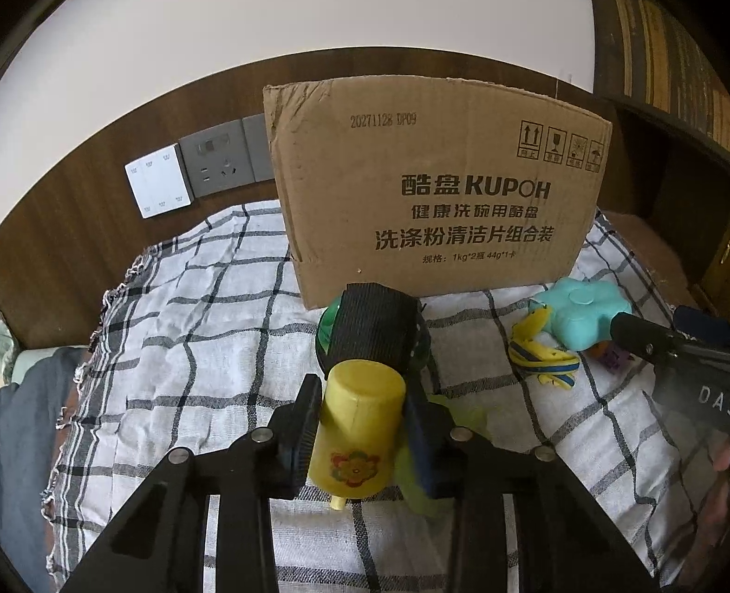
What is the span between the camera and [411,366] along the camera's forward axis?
12.8 cm

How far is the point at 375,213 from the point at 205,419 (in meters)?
0.159

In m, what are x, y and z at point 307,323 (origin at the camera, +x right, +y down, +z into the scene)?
(-0.038, 0.018, 0.184)

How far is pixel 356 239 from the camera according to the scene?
166mm

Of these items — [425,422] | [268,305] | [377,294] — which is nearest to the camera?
[425,422]

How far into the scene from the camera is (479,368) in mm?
163

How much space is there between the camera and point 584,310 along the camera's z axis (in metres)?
0.146

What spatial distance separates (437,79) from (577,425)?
204 mm

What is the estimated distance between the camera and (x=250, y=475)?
56mm

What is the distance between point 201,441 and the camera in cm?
13.2

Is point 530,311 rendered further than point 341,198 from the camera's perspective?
Yes

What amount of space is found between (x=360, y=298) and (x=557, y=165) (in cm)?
15.3

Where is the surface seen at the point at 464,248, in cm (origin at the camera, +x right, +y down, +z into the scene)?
(6.5, -3.2, 17.9)

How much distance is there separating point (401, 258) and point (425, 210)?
3.6 cm

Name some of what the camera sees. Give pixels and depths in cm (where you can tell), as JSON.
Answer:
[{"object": "lime-green toy", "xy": [461, 416]}, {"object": "wooden headboard", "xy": [61, 236]}, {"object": "chequered cloth", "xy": [201, 320], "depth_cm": 19.4}, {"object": "yellow cup-shaped toy", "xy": [359, 422], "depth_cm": 9.4}, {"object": "open-topped cardboard box", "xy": [433, 190], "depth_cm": 14.9}, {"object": "black ribbed roll", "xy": [374, 329], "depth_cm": 12.6}]

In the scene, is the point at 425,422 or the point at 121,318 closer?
the point at 425,422

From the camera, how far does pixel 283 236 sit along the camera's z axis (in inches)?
11.29

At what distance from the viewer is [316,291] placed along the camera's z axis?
7.43 inches
